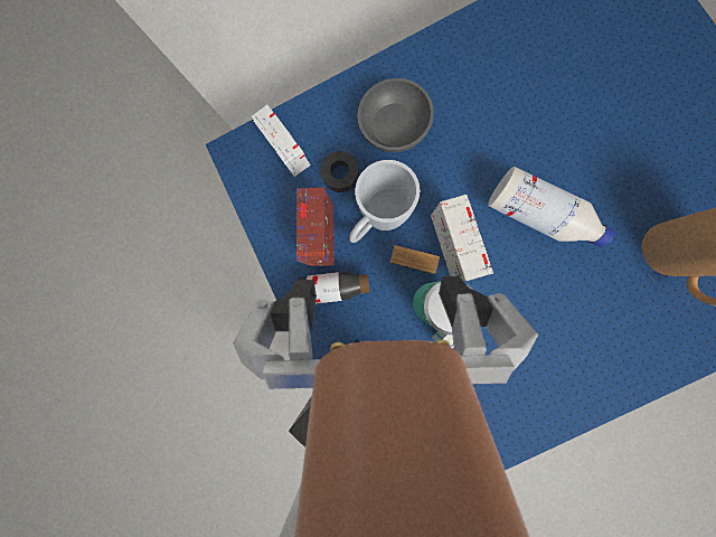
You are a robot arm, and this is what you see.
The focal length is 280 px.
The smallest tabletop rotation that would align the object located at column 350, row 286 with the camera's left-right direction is 6 degrees.
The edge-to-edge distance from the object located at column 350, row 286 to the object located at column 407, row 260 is 4.2 centimetres.
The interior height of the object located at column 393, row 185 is 8.5 centimetres.
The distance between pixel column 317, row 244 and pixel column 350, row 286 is 8.3 centimetres.
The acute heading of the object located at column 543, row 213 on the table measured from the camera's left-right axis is 29 degrees.
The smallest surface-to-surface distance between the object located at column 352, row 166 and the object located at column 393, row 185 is 2.9 centimetres.
